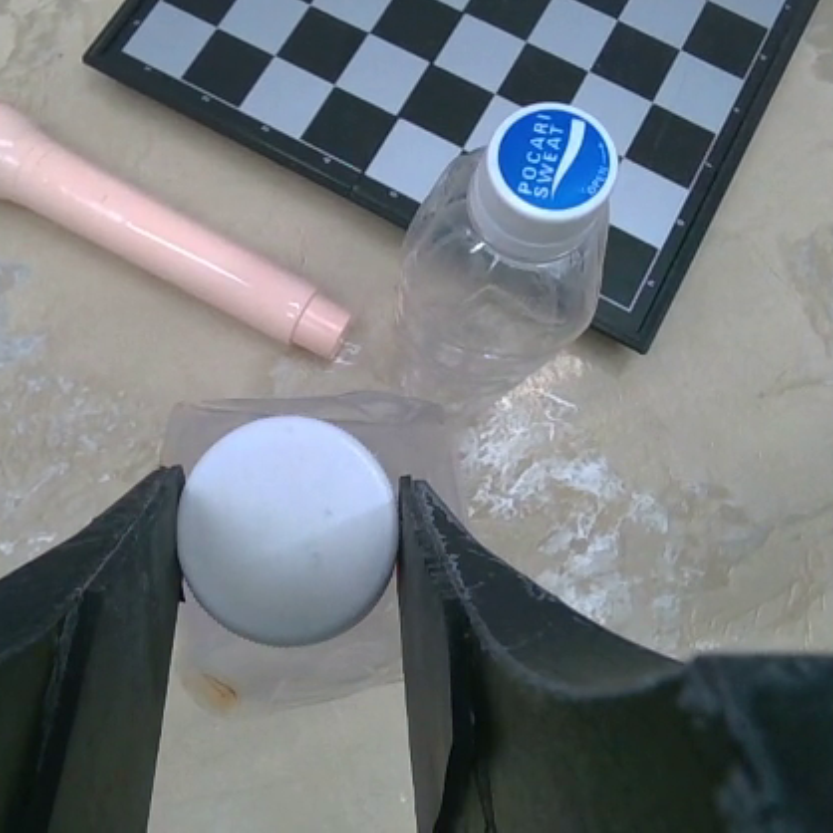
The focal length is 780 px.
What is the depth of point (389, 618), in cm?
34.3
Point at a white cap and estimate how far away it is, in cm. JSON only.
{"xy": [545, 180], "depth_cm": 17.0}
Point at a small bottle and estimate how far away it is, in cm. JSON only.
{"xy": [505, 244], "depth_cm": 18.6}
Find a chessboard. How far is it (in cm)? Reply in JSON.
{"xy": [353, 26], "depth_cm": 40.1}
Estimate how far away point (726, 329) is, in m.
0.378
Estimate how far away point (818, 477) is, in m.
0.360
